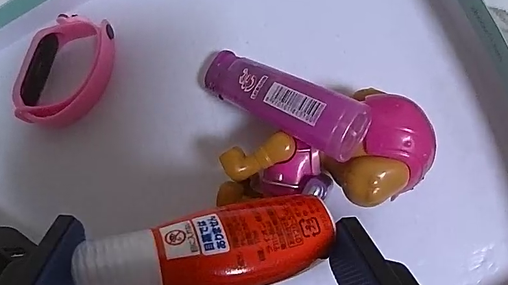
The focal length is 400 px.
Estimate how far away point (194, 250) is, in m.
0.104
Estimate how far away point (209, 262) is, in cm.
10.3
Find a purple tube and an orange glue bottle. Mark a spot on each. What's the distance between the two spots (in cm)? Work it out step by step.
Purple tube: pixel (330, 120), depth ≈ 12.5 cm
Orange glue bottle: pixel (265, 240), depth ≈ 10.7 cm
Gap across the image ≈ 4.1 cm
Depth gap = 12.5 - 10.7 = 1.8 cm
Straight-line distance = √(gap across the image² + depth gap²) = √(4.1² + 1.8²) = 4.5 cm
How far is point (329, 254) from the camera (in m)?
0.115
